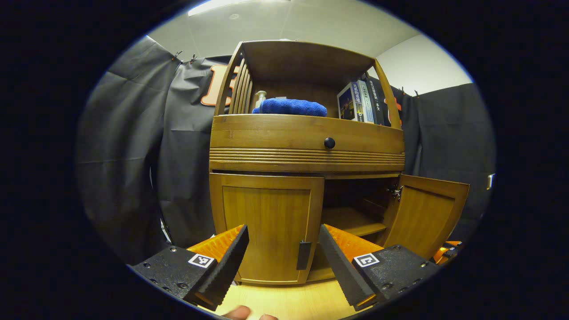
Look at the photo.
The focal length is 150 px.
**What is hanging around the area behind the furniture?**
Dark, wrinkled sheets or curtains hang behind and beside it.

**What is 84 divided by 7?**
It is 12.

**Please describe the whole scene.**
A brown wooden cabinet stands in front of dark hanging sheets, with its right door open and its left door closed. Its open upper shelf holds a fluffy blue item and some upright books. The two jaws of a gripper, in black and orange, reach in from the bottom of the view.

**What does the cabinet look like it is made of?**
It looks like it is made of brown wood.

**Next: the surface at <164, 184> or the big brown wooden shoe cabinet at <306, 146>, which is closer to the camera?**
big brown wooden shoe cabinet at <306, 146>

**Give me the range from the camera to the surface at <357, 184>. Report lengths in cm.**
58.3

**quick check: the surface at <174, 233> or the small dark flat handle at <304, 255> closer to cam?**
small dark flat handle at <304, 255>

